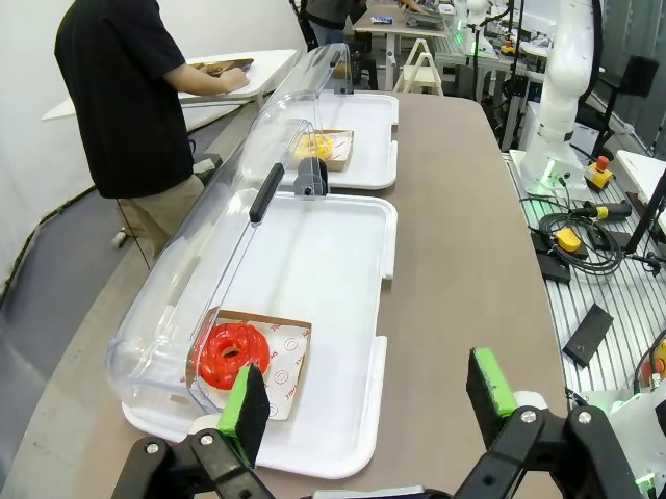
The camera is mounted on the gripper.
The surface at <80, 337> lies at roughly 1515 mm from the camera.
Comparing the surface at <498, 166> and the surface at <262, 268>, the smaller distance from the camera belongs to the surface at <262, 268>.
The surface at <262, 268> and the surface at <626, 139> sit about 3839 mm from each other.
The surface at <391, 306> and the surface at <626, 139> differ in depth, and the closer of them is the surface at <391, 306>.
